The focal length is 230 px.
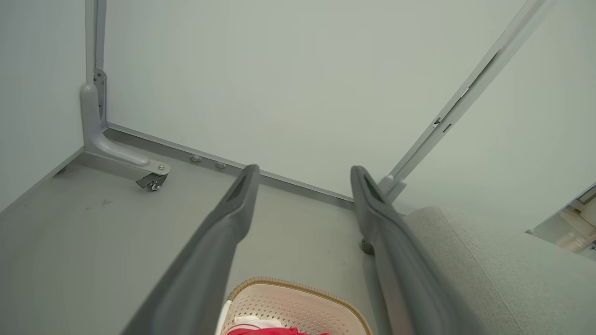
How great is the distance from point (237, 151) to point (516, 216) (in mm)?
1346

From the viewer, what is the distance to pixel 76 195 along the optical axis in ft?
1.795

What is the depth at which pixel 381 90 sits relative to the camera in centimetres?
67.6

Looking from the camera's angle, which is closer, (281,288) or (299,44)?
(281,288)

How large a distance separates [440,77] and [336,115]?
0.322 meters

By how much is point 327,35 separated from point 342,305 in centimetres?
63.5

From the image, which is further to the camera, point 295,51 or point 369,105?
point 369,105

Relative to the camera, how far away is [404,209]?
3.220ft

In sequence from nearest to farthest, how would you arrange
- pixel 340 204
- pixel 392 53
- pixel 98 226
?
pixel 98 226
pixel 392 53
pixel 340 204

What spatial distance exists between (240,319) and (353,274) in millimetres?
393

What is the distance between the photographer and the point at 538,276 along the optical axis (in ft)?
1.518

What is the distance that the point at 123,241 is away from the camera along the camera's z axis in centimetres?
51.8

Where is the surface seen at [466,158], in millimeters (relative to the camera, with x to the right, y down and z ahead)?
(634, -9, 846)

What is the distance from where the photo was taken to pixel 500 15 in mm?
574

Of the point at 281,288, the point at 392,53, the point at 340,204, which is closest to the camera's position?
the point at 281,288

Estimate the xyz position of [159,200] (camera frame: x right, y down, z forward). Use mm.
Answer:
(-392, 113, 639)

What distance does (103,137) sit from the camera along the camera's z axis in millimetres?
572

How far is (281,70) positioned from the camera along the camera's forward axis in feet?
2.043

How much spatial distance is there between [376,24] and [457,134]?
487mm

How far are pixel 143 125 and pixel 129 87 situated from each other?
4.71 inches

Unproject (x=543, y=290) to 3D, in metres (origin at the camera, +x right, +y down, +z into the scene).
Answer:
(0.501, 0.266, 0.431)

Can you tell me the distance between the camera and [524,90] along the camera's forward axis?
69.9cm

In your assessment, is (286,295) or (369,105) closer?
(286,295)
